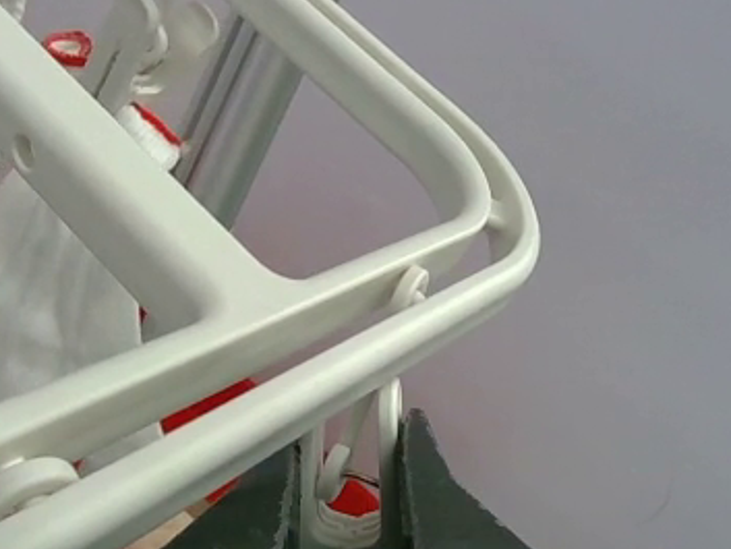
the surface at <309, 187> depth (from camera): 88.6 cm
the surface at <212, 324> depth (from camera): 10.9 cm
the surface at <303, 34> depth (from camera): 20.0 cm
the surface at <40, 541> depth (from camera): 7.7 cm
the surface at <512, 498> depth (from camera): 80.0 cm
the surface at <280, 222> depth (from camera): 90.9 cm
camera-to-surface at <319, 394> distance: 11.0 cm
